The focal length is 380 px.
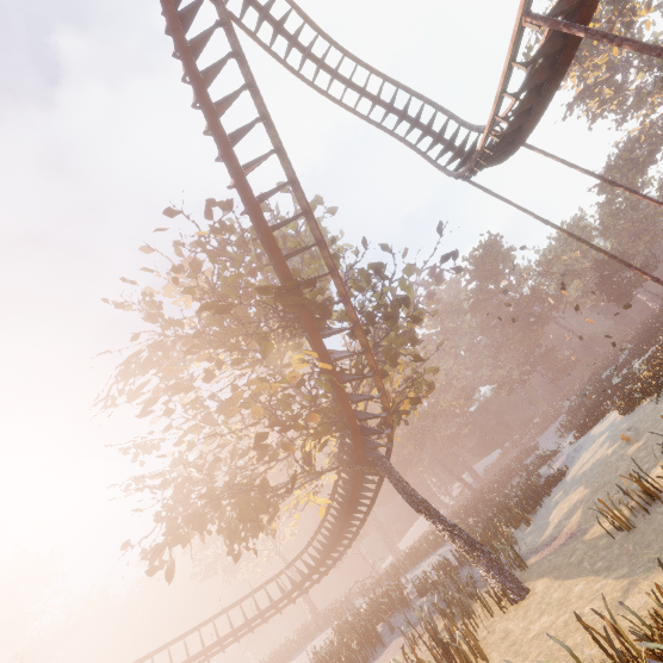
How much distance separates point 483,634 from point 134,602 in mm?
94555

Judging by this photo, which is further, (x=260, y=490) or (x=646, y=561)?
(x=260, y=490)

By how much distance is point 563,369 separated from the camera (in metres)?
61.9

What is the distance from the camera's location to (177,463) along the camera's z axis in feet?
58.8

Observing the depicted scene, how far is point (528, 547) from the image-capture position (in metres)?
16.9

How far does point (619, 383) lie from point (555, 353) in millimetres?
37285

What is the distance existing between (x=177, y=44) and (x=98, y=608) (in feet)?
293

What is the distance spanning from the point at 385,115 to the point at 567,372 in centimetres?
5728

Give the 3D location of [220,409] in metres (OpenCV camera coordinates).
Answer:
(-3.98, 2.81, 13.98)

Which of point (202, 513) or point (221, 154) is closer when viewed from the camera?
point (221, 154)

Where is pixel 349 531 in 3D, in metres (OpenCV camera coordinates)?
(1.10, 11.47, 22.04)

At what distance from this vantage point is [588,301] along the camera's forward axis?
208 ft

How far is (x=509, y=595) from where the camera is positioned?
40.3ft

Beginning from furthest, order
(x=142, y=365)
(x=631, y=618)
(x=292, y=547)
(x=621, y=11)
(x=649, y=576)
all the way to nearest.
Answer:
(x=292, y=547), (x=621, y=11), (x=142, y=365), (x=649, y=576), (x=631, y=618)

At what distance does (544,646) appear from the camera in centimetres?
889

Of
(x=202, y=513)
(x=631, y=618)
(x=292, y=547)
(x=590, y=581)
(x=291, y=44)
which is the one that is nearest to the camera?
(x=631, y=618)

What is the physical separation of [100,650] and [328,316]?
88676mm

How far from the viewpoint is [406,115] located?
2011cm

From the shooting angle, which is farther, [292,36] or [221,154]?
[292,36]

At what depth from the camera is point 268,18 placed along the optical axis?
1753 centimetres

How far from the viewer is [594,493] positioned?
15.6 metres

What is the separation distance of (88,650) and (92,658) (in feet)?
9.02

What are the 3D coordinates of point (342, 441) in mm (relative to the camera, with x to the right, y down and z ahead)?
(502, 4615, 16031)
